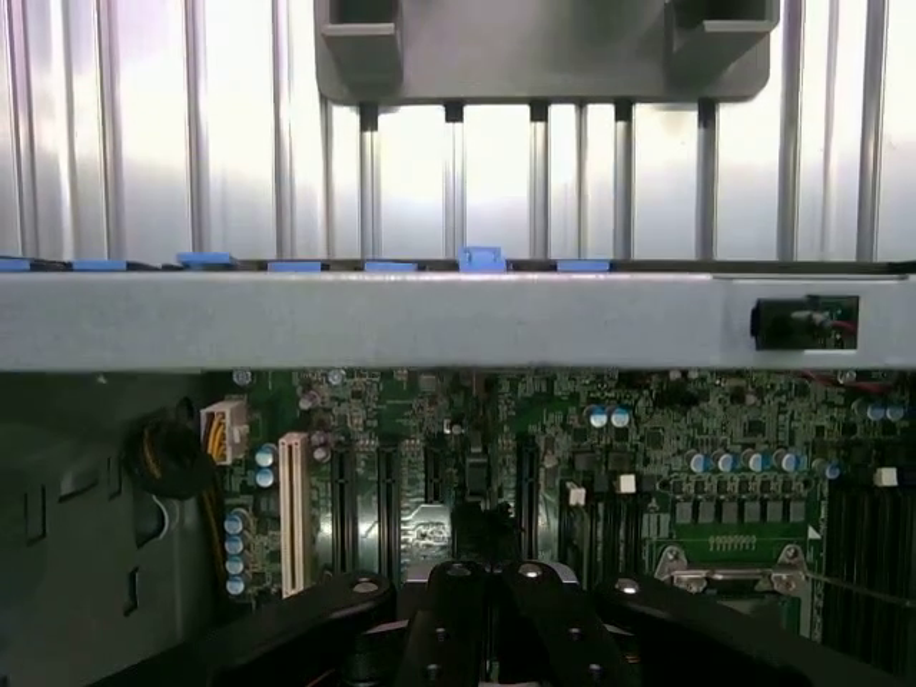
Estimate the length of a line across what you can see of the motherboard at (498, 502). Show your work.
Real size ≈ 27.3 cm
Edge pixels: (225, 501), (827, 504)
Size in pixels = √((827 − 225)² + (504 − 501)²) = 602 px
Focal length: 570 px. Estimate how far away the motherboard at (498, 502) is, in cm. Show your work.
Depth = focal length × real size ÷ size in pixels = 570 × 27.3 ÷ 602 = 25.8 cm
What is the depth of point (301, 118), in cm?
26.3
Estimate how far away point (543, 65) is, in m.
0.257
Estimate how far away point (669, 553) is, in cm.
25.5
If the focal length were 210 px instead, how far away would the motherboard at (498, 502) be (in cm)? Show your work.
Depth = focal length × real size ÷ size in pixels = 210 × 27.3 ÷ 602 = 9.5 cm
